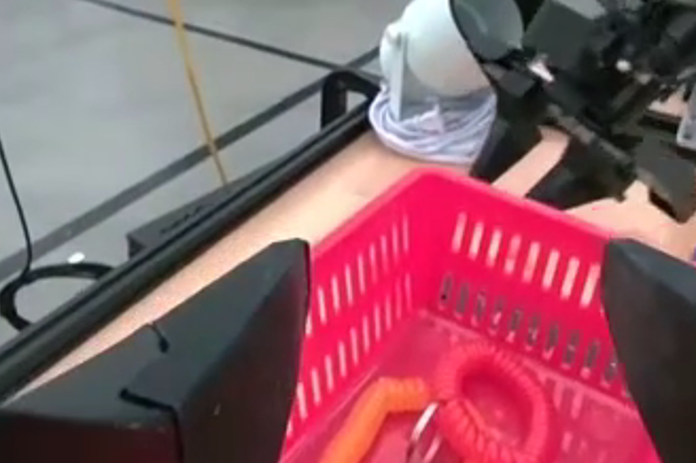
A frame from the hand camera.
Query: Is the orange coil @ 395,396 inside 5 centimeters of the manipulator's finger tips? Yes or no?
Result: No.
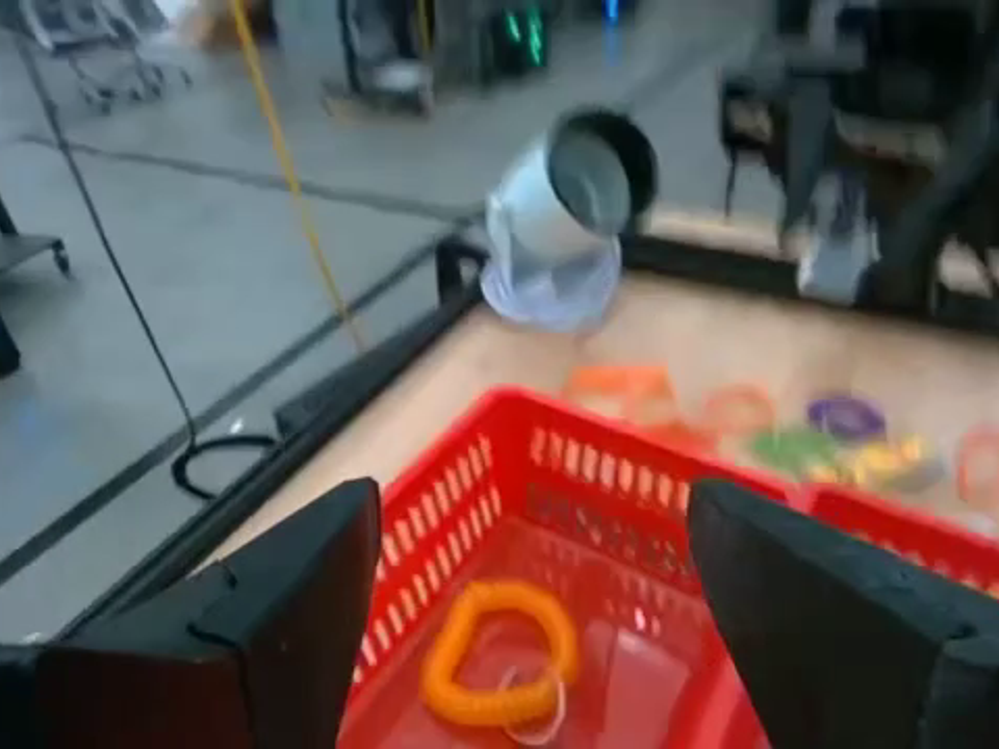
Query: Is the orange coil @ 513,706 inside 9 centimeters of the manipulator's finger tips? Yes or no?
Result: No.
